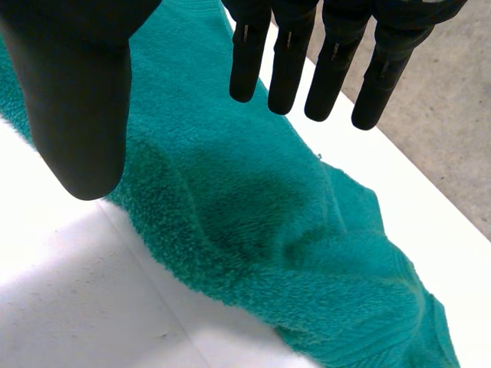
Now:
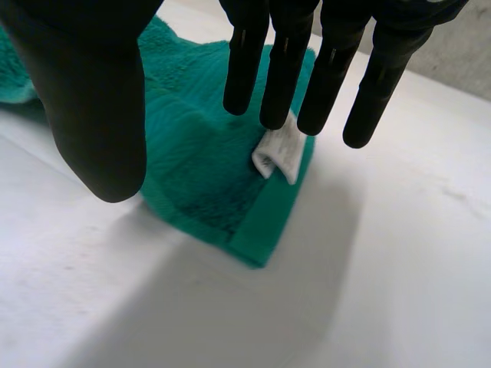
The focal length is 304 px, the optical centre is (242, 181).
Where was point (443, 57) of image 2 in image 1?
[452, 173]
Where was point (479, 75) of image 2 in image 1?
[476, 202]
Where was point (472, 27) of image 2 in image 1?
[486, 159]
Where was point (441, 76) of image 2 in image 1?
[444, 187]
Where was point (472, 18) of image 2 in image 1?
[488, 152]
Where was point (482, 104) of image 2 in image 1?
[468, 229]
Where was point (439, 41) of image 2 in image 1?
[454, 158]
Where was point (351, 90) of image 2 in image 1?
[360, 174]
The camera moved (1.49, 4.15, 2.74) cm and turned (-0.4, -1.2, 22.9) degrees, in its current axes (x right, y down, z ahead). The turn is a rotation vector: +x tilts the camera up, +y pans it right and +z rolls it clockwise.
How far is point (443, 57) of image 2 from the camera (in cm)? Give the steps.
In image 1: (452, 173)
Lens distortion: small
Without the rotation = (452, 173) rotated by (0.4, 1.2, -22.9) degrees = (441, 87)
Shift in y = 87 − 57 = 30 px
Pixels from centre = 87 − 181 = -94 px
Depth = (focal length × move down − pixels from centre × move ahead) / shift = (304 × 4.15 − (-94) × 2.74) / 30 = (1261.6 − (-257.56)) / 30 = 1519.16 / 30 = 50.6 cm
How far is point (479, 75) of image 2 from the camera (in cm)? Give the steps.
In image 1: (476, 202)
Lens distortion: small
Without the rotation = (476, 202) rotated by (0.4, 1.2, -22.9) degrees = (475, 105)
Shift in y = 105 − 75 = 30 px
Pixels from centre = 105 − 181 = -76 px
Depth = (focal length × move down − pixels from centre × move ahead) / shift = (304 × 4.15 − (-76) × 2.74) / 30 = (1261.6 − (-208.24)) / 30 = 1469.84 / 30 = 49.0 cm
